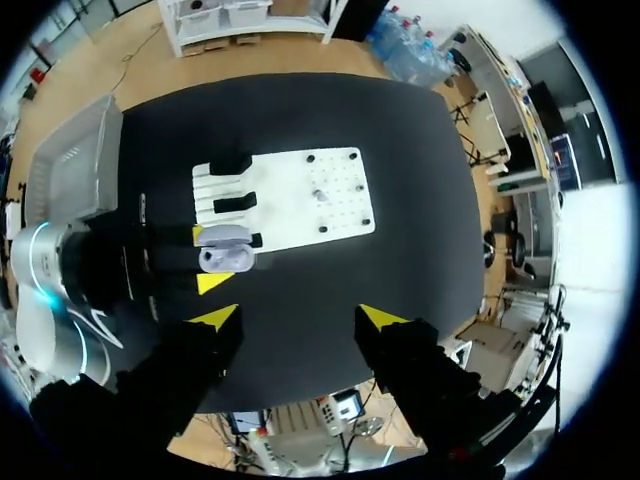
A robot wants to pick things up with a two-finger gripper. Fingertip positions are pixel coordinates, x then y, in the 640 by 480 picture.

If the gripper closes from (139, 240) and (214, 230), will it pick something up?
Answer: No

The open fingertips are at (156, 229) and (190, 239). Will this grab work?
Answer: No

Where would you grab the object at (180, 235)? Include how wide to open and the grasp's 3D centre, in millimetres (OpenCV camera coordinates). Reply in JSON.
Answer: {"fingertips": [[172, 215], [174, 253]], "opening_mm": 36, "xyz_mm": [-123, 1, 168]}

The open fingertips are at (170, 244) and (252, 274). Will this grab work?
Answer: No

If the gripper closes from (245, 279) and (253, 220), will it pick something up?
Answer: Yes

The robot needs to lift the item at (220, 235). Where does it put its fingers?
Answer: [[210, 301], [211, 216]]

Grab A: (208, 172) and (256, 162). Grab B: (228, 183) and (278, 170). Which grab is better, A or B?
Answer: A

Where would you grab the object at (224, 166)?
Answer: [[231, 157], [233, 183]]

